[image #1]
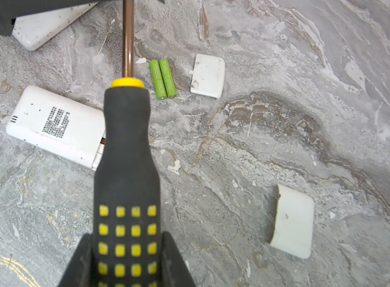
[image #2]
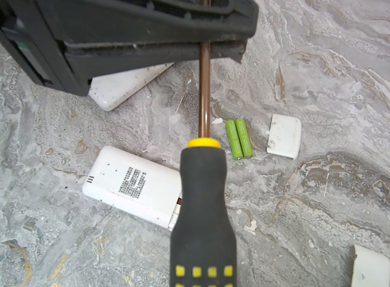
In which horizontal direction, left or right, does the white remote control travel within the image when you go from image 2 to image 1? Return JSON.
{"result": "left"}

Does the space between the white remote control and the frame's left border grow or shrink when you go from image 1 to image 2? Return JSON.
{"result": "grow"}

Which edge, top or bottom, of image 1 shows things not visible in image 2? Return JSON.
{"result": "bottom"}

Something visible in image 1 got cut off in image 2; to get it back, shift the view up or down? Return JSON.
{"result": "down"}

